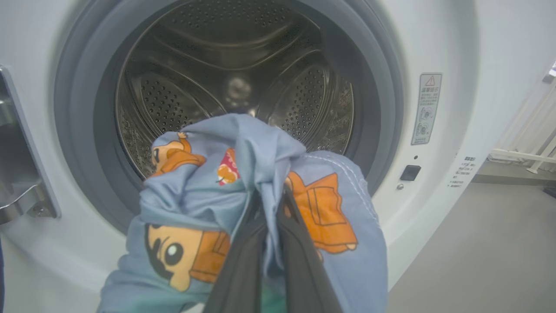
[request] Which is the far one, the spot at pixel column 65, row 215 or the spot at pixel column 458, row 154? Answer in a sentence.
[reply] Between the spot at pixel column 65, row 215 and the spot at pixel column 458, row 154, the greater distance from the camera belongs to the spot at pixel column 458, row 154.
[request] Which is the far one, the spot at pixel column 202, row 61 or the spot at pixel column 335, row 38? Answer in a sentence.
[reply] Between the spot at pixel column 202, row 61 and the spot at pixel column 335, row 38, the greater distance from the camera belongs to the spot at pixel column 202, row 61.
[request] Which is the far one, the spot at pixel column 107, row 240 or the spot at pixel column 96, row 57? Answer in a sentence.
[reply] Between the spot at pixel column 107, row 240 and the spot at pixel column 96, row 57, the greater distance from the camera belongs to the spot at pixel column 107, row 240.
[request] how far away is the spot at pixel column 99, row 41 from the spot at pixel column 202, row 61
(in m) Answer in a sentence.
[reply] Taking depth into account, the spot at pixel column 202, row 61 and the spot at pixel column 99, row 41 are 0.352 m apart.
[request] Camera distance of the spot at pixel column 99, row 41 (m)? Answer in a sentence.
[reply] The spot at pixel column 99, row 41 appears at a camera distance of 0.139 m.
